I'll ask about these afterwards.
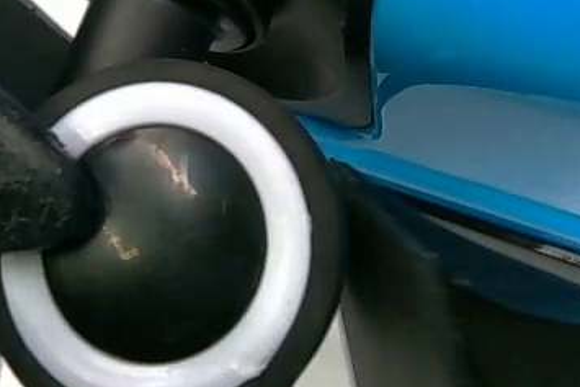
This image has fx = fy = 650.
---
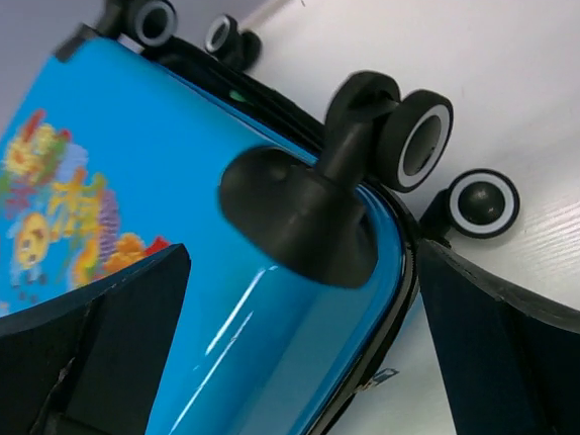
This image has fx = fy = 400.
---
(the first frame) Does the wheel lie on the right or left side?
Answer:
left
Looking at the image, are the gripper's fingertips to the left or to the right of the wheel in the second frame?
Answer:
left
